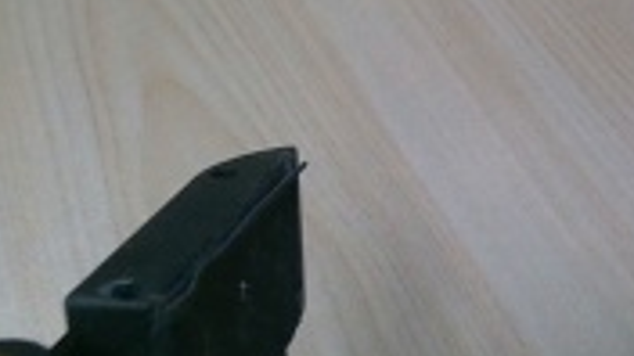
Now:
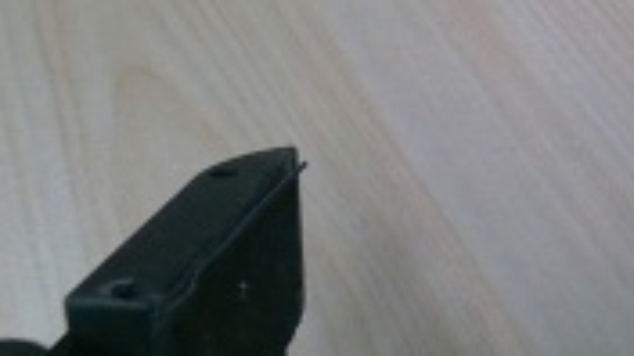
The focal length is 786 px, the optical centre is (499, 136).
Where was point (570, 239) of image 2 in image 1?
[553, 231]
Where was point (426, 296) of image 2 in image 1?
[424, 280]
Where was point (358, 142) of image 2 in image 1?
[363, 145]
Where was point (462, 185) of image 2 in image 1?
[457, 184]
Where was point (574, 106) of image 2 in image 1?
[557, 115]
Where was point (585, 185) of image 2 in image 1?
[566, 184]
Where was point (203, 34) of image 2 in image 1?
[224, 50]
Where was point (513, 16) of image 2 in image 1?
[503, 36]
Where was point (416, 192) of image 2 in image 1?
[415, 190]
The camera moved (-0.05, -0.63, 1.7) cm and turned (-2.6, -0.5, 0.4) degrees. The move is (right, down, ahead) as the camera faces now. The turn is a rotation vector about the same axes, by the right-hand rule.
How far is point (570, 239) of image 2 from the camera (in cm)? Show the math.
In image 1: (553, 231)
Lens distortion: small
Without the rotation = (553, 231) rotated by (2.6, 0.5, -0.4) degrees = (560, 195)
Disparity in y = 195 - 239 = -44 px
Pixels from centre = 195 - 136 = 59 px
Depth = (focal length * move down - pixels from centre * move ahead) / disparity = (786 * (-0.63) - 59 * 1.7) / (-44) = (-495.18 - 100.3) / (-44) = -595.48 / (-44) = 13.5 cm
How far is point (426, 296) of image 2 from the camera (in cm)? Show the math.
In image 1: (424, 280)
Lens distortion: small
Without the rotation = (424, 280) rotated by (2.6, 0.5, -0.4) degrees = (432, 244)
Disparity in y = 244 - 296 = -52 px
Pixels from centre = 244 - 136 = 108 px
Depth = (focal length * move down - pixels from centre * move ahead) / disparity = (786 * (-0.63) - 108 * 1.7) / (-52) = (-495.18 - 183.6) / (-52) = -678.78 / (-52) = 13.1 cm
